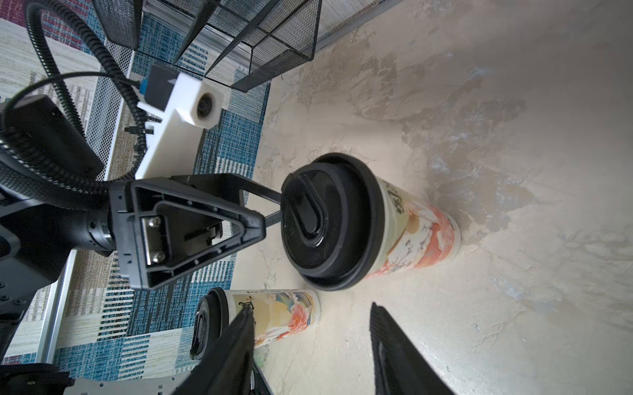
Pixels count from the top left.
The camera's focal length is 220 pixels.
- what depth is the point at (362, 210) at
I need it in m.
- 0.13 m
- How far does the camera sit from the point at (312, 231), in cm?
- 15 cm
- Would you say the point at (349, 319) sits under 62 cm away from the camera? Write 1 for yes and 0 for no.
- 1
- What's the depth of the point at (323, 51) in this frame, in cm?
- 51 cm
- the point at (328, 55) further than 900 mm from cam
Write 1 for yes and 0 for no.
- 0
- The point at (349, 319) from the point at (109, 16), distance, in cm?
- 62 cm
